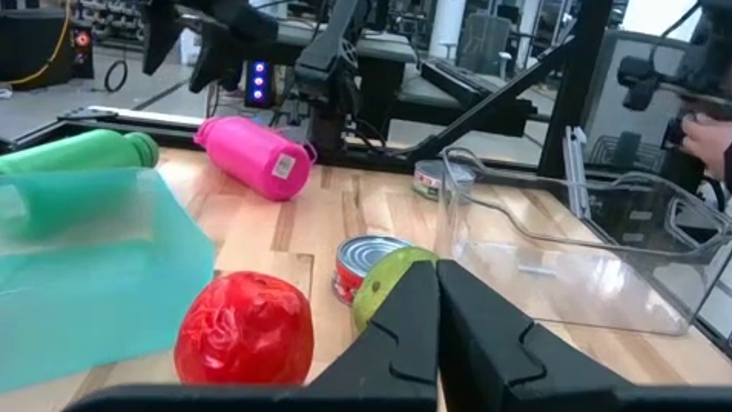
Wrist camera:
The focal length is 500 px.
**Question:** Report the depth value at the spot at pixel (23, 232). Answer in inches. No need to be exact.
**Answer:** Roughly 17 inches from the viewpoint.

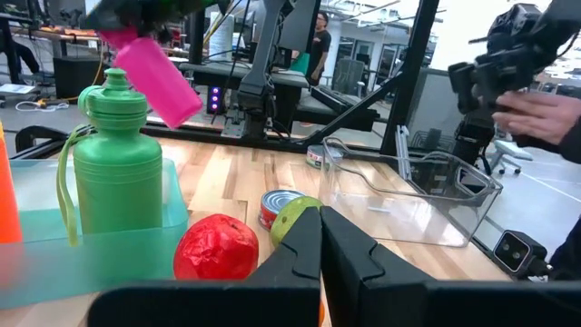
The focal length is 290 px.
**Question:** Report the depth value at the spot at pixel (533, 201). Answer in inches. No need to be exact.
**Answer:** Roughly 121 inches from the viewpoint.

